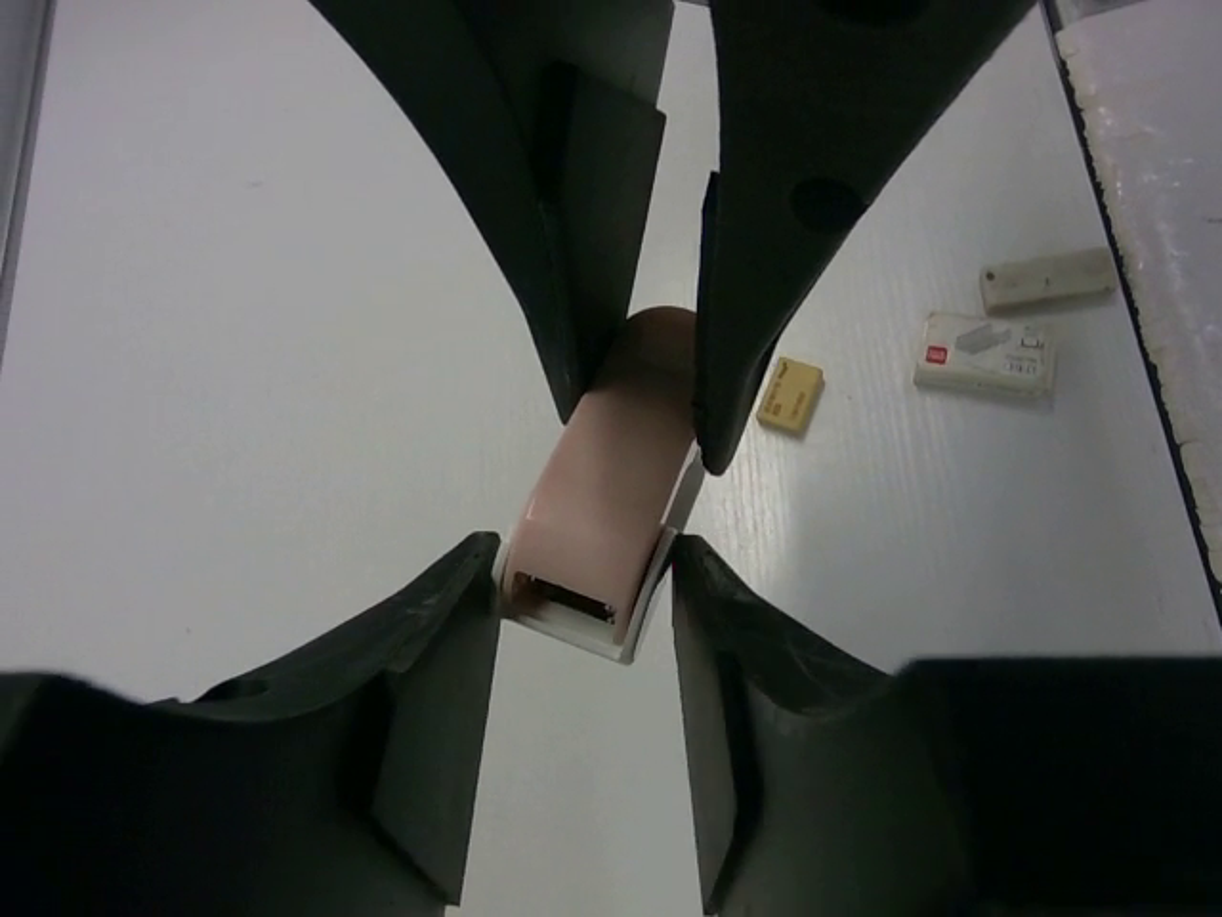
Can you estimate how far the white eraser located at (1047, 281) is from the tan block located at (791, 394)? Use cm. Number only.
12.3

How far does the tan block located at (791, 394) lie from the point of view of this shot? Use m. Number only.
0.351

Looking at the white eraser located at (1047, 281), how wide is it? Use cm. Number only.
2.3

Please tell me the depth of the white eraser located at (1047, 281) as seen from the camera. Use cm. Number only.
33.1

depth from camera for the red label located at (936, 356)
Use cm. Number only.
33.3

